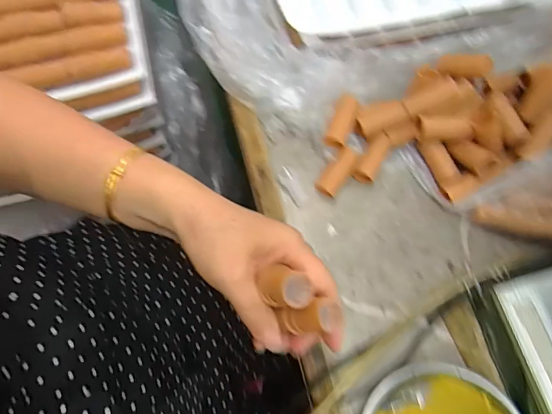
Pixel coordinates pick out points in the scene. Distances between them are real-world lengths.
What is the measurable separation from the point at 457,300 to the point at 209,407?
0.885 ft

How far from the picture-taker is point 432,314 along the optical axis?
0.346 metres

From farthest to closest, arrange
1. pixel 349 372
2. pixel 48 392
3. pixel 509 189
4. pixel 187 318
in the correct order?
pixel 187 318
pixel 509 189
pixel 349 372
pixel 48 392

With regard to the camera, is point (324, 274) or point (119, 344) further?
point (119, 344)

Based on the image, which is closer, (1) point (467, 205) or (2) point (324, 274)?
(2) point (324, 274)

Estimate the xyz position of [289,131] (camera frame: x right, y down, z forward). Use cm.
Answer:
(1.3, -7.5, 41.0)

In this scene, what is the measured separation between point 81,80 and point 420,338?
0.396 meters

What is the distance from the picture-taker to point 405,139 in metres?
0.392

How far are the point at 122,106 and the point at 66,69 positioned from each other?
0.202ft

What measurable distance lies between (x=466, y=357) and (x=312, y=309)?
173mm

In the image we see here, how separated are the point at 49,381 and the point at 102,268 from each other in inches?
5.78

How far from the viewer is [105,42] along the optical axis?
415 millimetres

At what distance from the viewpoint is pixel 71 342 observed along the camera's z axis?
0.271 meters

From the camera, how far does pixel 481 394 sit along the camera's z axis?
12.92 inches

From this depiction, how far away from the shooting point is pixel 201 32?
0.393m

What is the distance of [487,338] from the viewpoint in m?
0.348

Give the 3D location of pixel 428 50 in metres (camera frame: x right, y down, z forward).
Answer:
(0.146, -0.150, 0.400)

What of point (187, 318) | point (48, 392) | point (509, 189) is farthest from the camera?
point (187, 318)

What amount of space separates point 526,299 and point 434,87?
19.2 cm

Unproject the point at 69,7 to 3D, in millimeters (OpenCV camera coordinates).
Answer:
(-209, -202, 421)

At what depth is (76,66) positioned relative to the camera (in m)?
0.411

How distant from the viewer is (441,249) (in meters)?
0.379

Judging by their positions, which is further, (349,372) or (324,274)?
(349,372)
